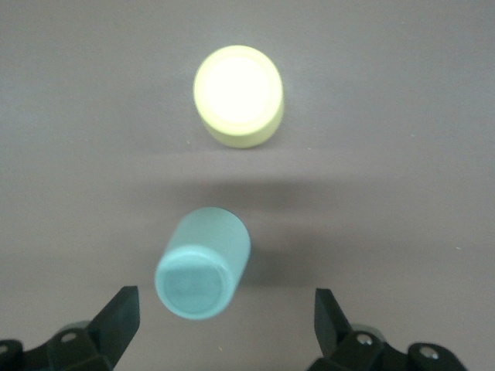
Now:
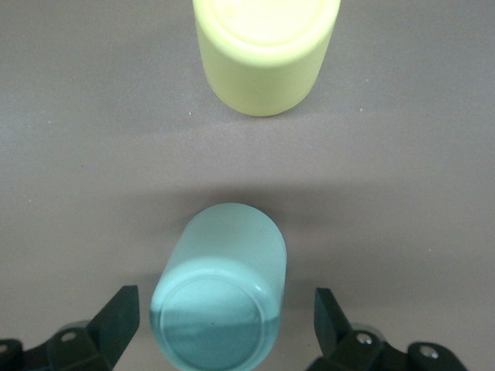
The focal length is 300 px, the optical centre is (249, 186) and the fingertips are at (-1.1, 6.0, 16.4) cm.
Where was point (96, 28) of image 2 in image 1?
[123, 76]
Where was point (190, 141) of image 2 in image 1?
[187, 162]
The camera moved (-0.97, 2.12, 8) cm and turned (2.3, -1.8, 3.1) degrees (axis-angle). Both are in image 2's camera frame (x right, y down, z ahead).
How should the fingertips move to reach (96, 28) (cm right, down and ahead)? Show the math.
Match in image 1: (123, 76)
Lens distortion: small
With the camera's turn undone = (123, 76) rotated by (-2.3, 1.8, -3.1) degrees = (130, 97)
Parallax in y = 97 - 28 = 69 px
Pixels from centre = 97 - 186 = -89 px
Depth = (focal length × move down - pixels from centre × move ahead) / parallax = (300 × 2.12 - (-89) × 8) / 69 = (636 - (-712)) / 69 = 1348 / 69 = 19.5 cm
Right of the camera ≈ -10.0 cm
Down from the camera ≈ -10.4 cm
Offset = (right, down, depth) - fingertips = (-10.0, -10.4, 19.5) - (-1.1, 6.0, 16.4) = (-8.9, -16.4, 3.1) cm
Would closing now pinch that exact spot? no
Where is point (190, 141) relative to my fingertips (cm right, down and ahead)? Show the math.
Match in image 1: (187, 162)
Lens distortion: small
With the camera's turn undone = (187, 162) rotated by (-2.3, 1.8, -3.1) degrees = (196, 177)
Parallax in y = 177 - 141 = 36 px
Pixels from centre = 177 - 186 = -9 px
Depth = (focal length × move down - pixels from centre × move ahead) / parallax = (300 × 2.12 - (-9) × 8) / 36 = (636 - (-72)) / 36 = 708 / 36 = 19.7 cm
Right of the camera = (x - centre x) × depth / focal length = (190 - 249) × 19.7 / 300 = -3.9 cm
Down from the camera = (y - centre y) × depth / focal length = (141 - 186) × 19.7 / 300 = -3.0 cm
Offset = (right, down, depth) - fingertips = (-3.9, -3.0, 19.7) - (-1.1, 6.0, 16.4) = (-2.8, -9.0, 3.3) cm
Would closing now pinch that exact spot? no
